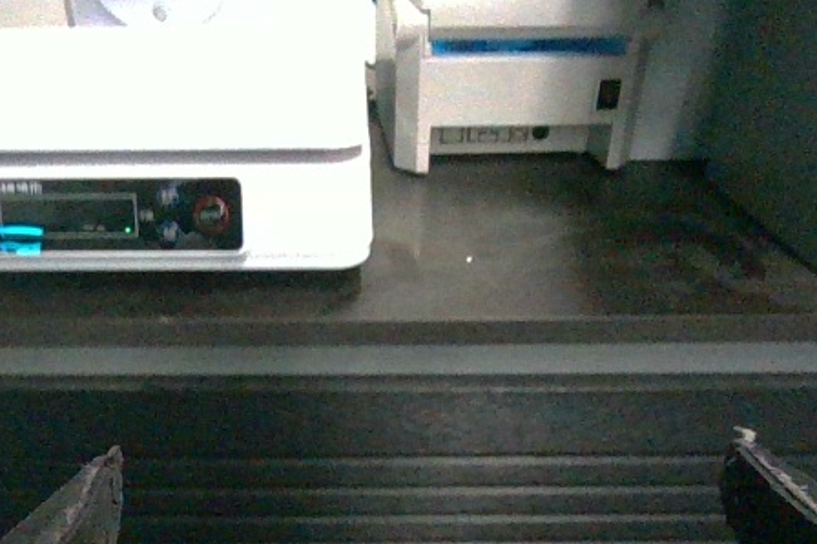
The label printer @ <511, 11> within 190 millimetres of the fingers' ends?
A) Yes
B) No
B
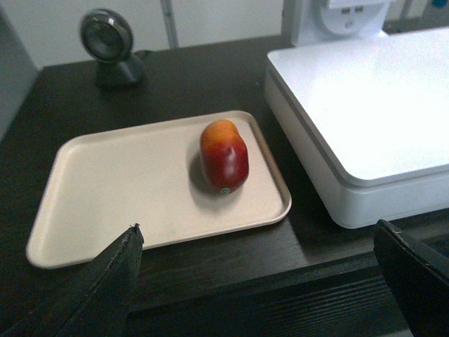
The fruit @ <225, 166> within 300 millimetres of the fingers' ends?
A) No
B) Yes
B
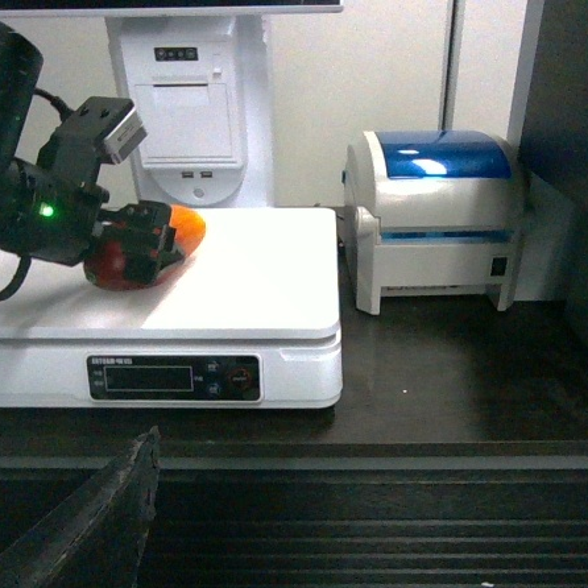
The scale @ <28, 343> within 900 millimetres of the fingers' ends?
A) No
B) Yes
B
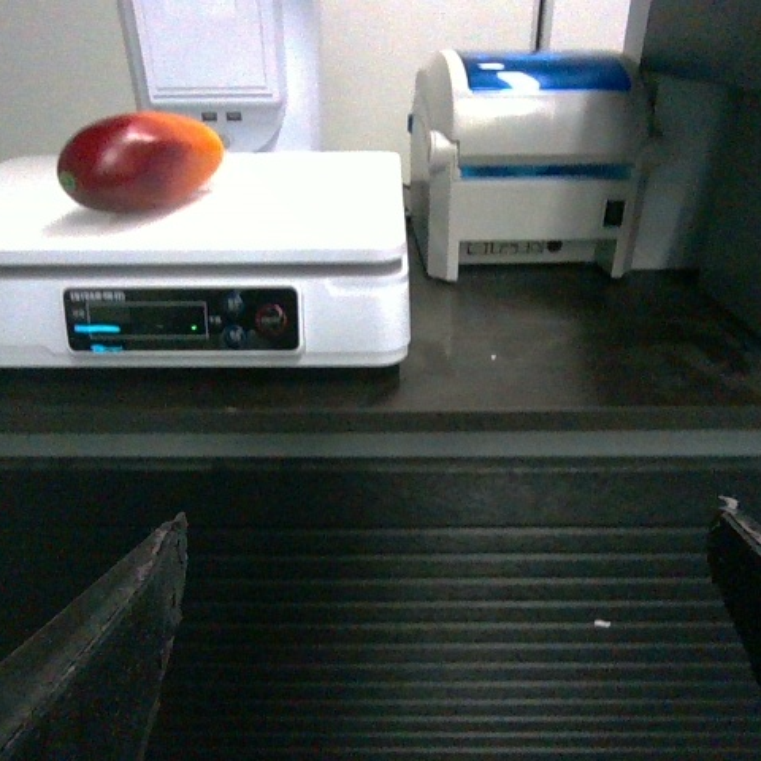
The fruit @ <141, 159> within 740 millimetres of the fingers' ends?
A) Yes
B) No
A
